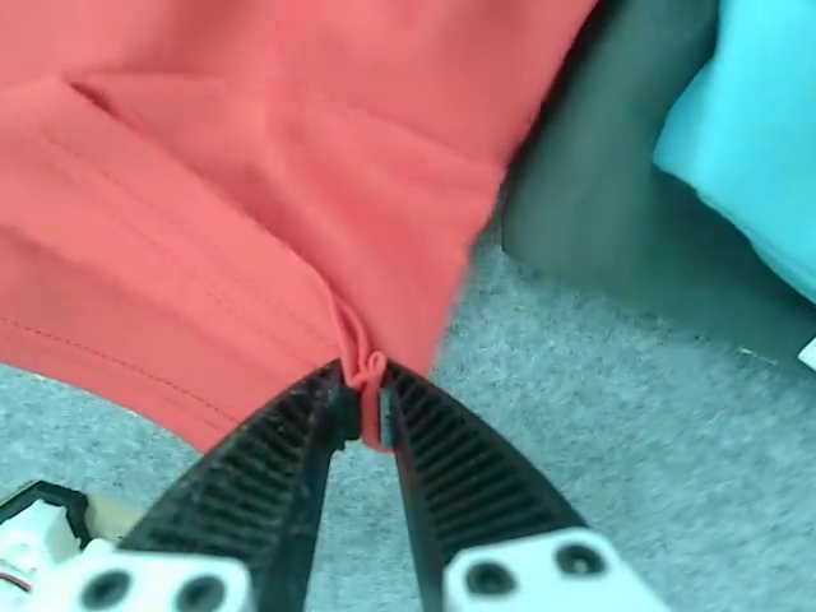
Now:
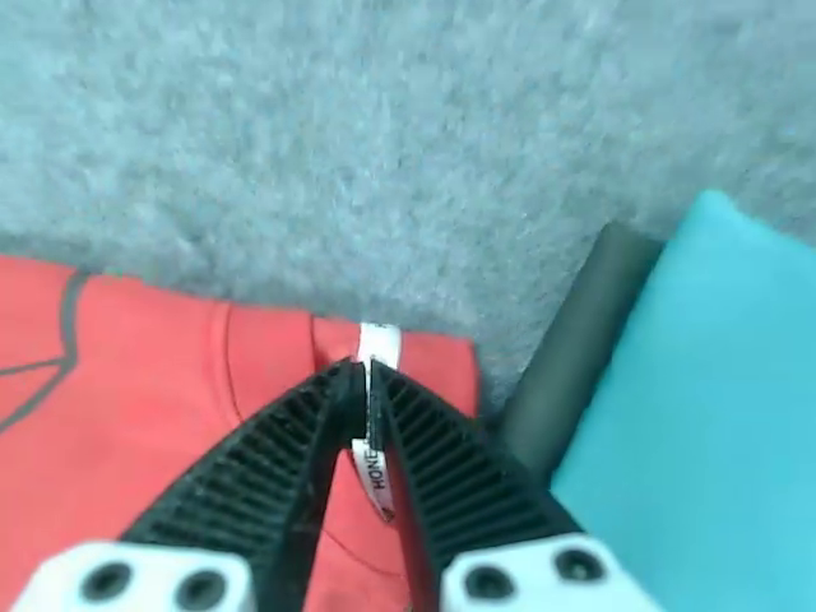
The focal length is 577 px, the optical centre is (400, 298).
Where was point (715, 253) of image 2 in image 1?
out of view
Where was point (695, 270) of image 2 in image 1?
out of view
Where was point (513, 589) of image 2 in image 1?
on the gripper
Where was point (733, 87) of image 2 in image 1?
out of view
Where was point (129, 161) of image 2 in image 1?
out of view
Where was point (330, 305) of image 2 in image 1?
out of view
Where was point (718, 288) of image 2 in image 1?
out of view
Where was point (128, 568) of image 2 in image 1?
on the gripper
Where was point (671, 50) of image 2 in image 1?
out of view
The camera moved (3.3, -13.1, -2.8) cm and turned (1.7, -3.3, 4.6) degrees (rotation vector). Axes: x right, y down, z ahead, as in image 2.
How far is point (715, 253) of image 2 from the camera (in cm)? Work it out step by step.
In image 1: out of view, so can't triangulate
Depth by eye ~ 12.5 cm
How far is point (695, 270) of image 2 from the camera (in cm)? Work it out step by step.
In image 1: out of view, so can't triangulate
Depth by eye ~ 12.7 cm
